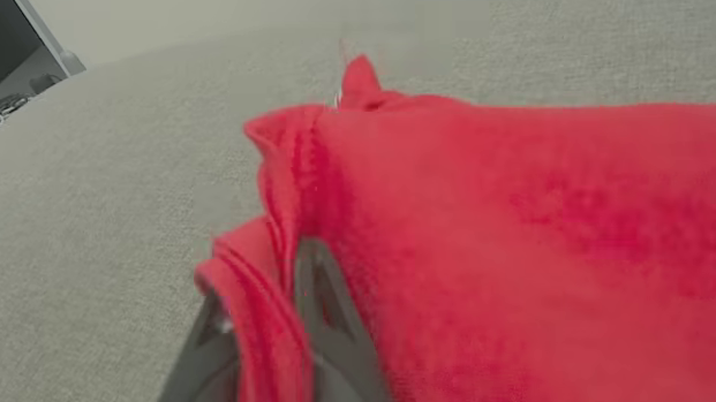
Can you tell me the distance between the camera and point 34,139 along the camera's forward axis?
1.397 ft

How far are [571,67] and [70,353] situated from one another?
0.22 metres

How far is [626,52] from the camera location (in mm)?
228

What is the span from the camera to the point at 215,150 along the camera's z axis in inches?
11.13

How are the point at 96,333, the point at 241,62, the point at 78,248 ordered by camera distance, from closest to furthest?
the point at 96,333 → the point at 78,248 → the point at 241,62

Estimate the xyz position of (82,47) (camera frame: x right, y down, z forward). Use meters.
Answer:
(-0.507, -0.284, 0.986)

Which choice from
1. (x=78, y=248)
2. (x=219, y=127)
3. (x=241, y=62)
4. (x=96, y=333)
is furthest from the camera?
(x=241, y=62)

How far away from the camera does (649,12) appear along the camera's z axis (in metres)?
0.25

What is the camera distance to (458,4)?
12.83 inches

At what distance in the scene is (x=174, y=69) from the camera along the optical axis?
16.62 inches

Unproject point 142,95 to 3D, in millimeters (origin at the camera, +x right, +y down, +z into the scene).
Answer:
(-161, -79, 405)

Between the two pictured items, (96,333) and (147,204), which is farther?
(147,204)

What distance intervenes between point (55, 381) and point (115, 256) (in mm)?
61

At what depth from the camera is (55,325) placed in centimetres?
22.1

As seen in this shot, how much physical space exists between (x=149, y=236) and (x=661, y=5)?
235mm

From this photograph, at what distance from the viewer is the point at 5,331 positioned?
0.23m

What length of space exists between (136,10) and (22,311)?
0.76 m

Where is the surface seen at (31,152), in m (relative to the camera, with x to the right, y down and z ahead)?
(-0.249, -0.037, 0.403)

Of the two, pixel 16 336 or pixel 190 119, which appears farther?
pixel 190 119

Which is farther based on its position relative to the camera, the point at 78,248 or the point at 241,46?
the point at 241,46

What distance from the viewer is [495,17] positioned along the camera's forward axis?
29.4 centimetres

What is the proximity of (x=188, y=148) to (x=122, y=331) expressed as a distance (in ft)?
0.41

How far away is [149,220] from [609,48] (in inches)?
8.03
